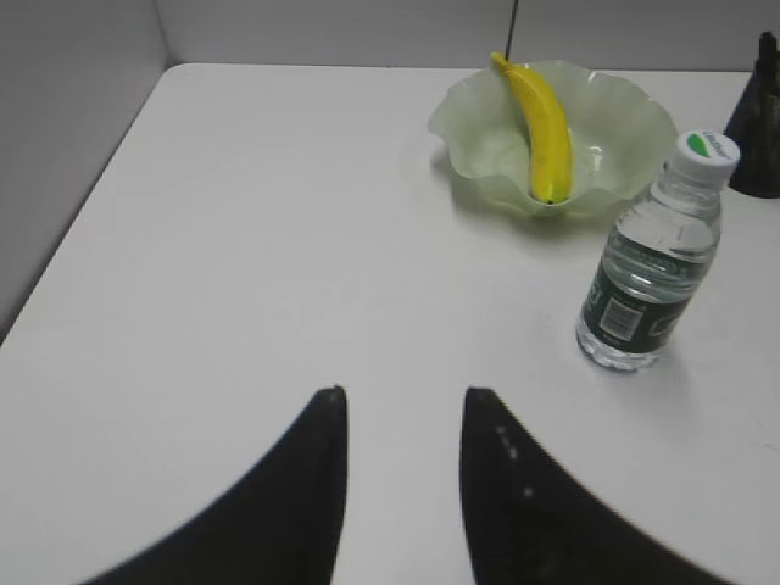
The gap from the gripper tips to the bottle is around 10.4 inches.
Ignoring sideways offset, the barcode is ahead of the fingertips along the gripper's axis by 9.4 inches.
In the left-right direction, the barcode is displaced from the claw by 5.5 inches to the right.
